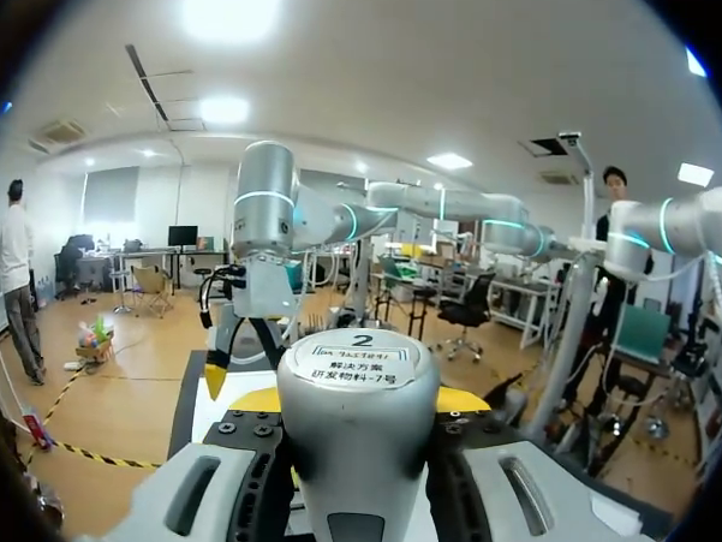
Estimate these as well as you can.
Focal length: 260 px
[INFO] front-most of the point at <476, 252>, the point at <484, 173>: point at <484, 173>
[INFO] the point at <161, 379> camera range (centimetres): 144
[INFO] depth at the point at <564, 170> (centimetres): 279
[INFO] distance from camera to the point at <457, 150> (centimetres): 339
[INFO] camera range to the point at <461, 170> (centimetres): 425
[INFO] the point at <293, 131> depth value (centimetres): 330
